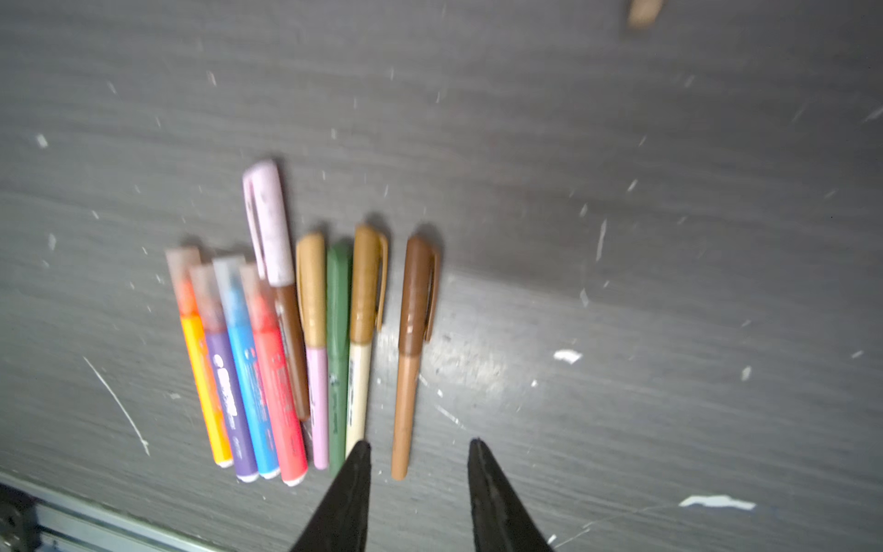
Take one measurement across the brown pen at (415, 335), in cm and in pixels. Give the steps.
True size ≈ 13.6 cm
Endpoints: (404, 476), (424, 239)
Size in the image = sqrt((424 - 404)^2 + (476 - 239)^2) = 238 px
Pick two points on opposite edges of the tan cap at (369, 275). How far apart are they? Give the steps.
True size ≈ 5.8 cm
Endpoints: (366, 342), (372, 227)
Size in the image = sqrt((372 - 366)^2 + (342 - 227)^2) = 115 px
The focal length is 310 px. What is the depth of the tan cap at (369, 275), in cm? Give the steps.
Distance = focal length * true size / size in the image = 310 * 5.8 / 115 = 15.6 cm
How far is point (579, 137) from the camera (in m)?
0.137
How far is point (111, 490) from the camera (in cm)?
24.7
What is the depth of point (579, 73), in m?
0.132
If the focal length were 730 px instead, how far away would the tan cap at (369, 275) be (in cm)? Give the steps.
Distance = focal length * true size / size in the image = 730 * 5.8 / 115 = 36.8 cm
